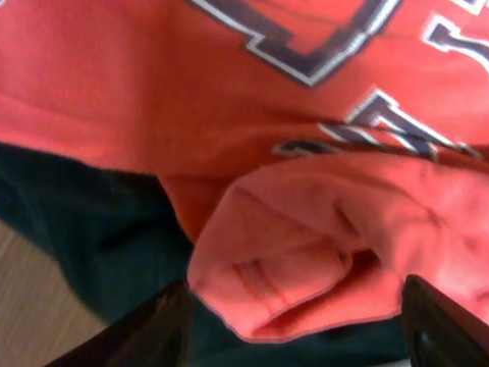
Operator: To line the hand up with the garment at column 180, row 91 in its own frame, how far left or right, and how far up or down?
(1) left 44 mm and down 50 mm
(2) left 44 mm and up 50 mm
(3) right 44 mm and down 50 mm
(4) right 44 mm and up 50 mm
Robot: 2
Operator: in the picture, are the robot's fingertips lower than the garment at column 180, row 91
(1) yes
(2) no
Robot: 1
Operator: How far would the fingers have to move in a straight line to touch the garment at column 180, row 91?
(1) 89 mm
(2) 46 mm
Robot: 1
